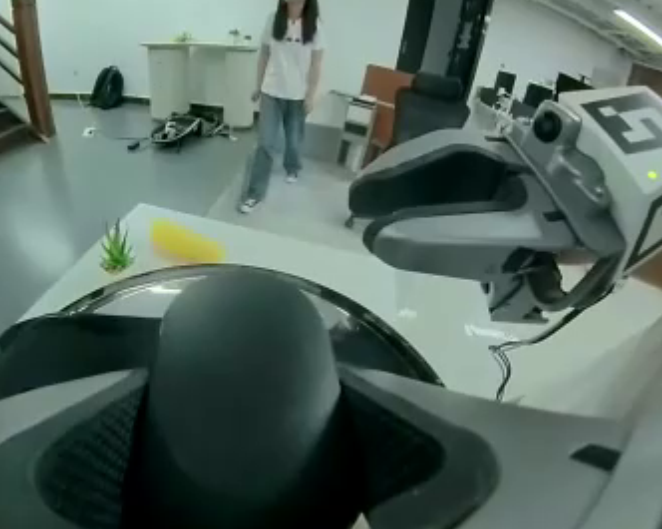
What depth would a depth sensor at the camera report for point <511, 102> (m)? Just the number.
3.81

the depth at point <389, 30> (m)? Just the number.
2.31

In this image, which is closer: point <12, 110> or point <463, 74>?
point <12, 110>

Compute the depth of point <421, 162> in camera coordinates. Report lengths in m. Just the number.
0.17

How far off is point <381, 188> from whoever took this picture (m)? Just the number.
0.17

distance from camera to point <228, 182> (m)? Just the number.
1.77

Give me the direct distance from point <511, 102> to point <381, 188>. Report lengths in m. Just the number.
4.94

